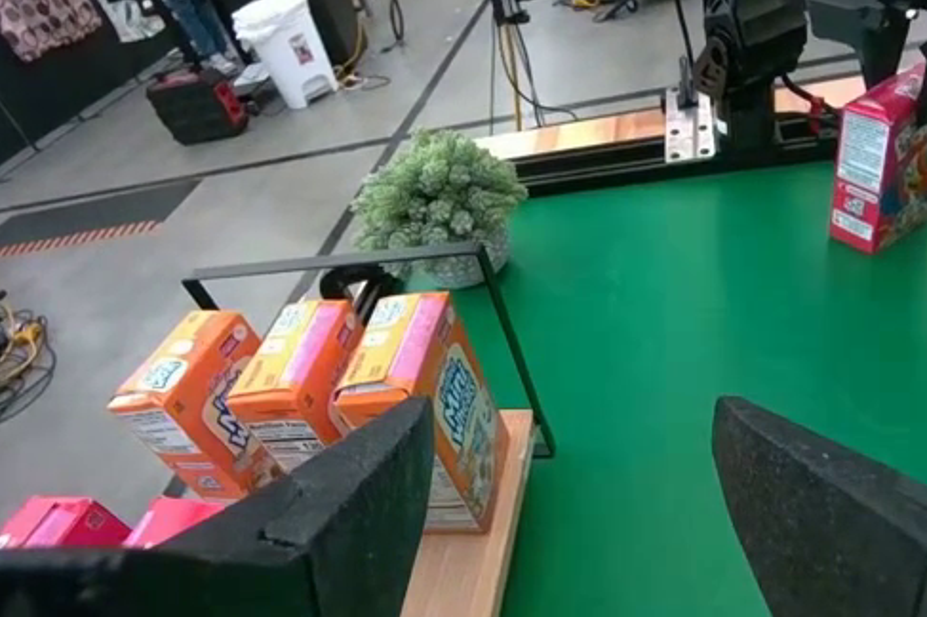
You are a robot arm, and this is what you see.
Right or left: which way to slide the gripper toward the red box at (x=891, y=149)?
right
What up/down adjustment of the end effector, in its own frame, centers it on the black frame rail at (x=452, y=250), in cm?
2.2 cm down
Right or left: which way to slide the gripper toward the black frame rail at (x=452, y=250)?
left
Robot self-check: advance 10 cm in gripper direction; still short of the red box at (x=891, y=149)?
yes
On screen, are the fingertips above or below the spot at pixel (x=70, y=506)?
above
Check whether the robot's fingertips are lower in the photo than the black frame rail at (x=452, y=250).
yes
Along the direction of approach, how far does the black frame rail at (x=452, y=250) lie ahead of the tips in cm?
21.4 cm
